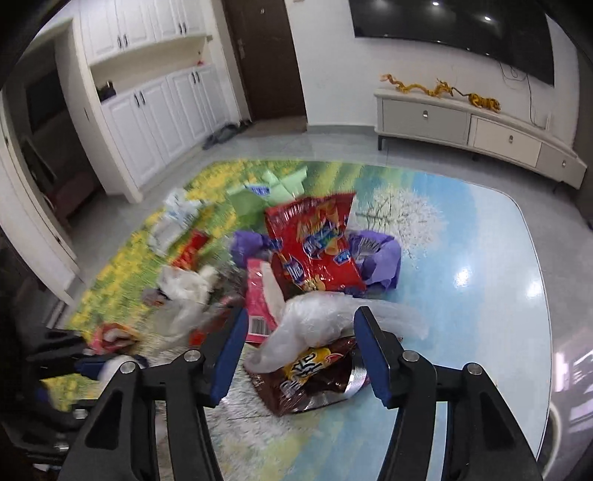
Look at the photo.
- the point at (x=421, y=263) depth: 0.2 meters
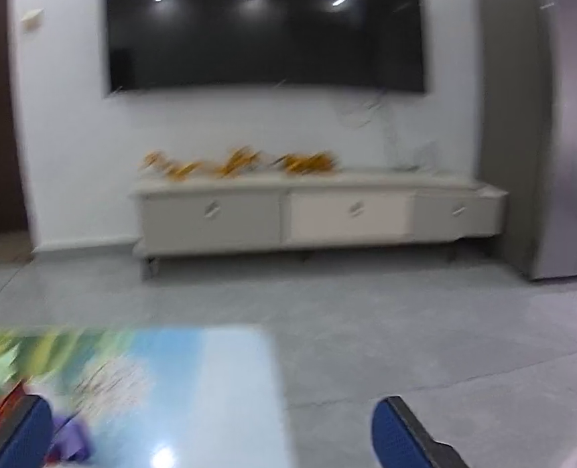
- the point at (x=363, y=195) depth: 1.9 meters
